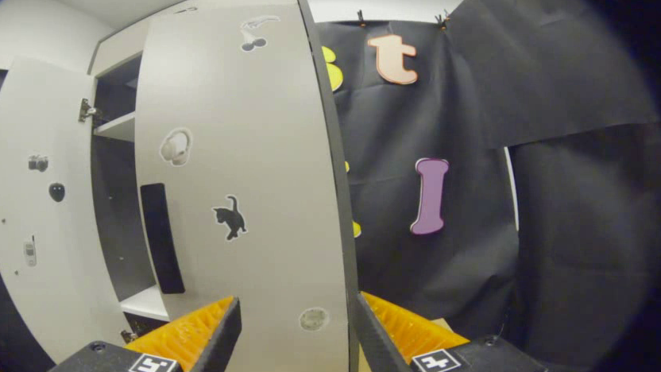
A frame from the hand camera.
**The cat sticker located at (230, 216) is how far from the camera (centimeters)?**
32.1 centimeters from the camera.

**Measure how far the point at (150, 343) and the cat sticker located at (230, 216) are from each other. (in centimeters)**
Close to 26.3 centimeters.

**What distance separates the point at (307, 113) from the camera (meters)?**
Around 0.332 meters.

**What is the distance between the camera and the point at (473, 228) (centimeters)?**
Looks like 81.5 centimeters.

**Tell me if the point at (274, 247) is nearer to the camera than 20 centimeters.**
No.

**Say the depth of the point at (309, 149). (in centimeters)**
That's 33.0 centimeters.

